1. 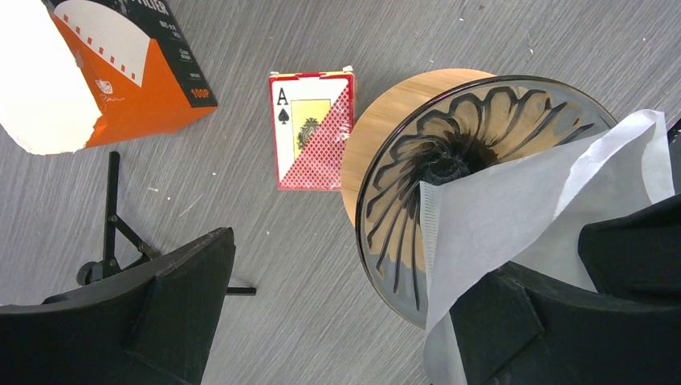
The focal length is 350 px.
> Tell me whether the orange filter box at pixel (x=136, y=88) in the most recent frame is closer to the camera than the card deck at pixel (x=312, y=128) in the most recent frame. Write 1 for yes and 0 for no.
1
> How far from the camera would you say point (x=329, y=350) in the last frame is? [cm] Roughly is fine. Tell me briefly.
Maybe 35 cm.
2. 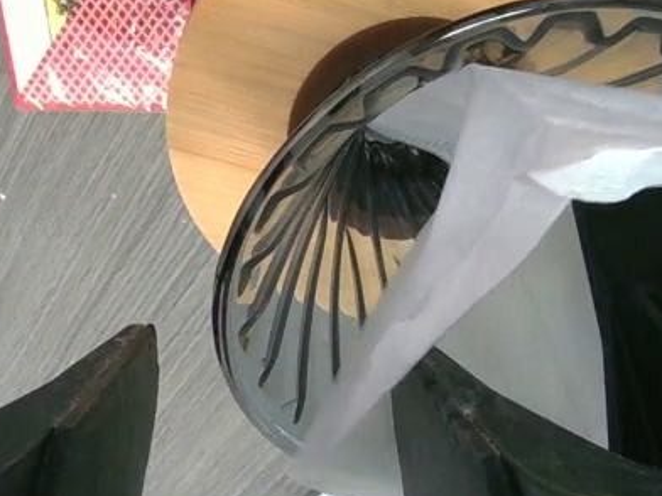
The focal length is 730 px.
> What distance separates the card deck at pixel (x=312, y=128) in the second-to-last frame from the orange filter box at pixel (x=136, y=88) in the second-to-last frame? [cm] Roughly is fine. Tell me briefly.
Approximately 12 cm.
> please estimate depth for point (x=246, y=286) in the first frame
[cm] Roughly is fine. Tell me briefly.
35 cm from the camera.
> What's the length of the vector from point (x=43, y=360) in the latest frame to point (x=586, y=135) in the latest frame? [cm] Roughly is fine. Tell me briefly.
It comes to 31 cm.
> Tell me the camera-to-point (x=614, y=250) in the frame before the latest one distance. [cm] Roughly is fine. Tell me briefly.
12 cm.
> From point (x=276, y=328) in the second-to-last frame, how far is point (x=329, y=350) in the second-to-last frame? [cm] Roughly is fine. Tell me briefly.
That's roughly 6 cm.
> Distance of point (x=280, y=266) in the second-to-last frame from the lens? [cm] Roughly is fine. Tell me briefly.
Depth: 33 cm.
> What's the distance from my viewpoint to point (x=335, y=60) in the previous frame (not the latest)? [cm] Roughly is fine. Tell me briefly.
27 cm or so.
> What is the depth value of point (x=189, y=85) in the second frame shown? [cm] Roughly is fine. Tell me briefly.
I'd estimate 17 cm.
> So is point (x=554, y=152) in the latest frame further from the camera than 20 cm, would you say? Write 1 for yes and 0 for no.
0
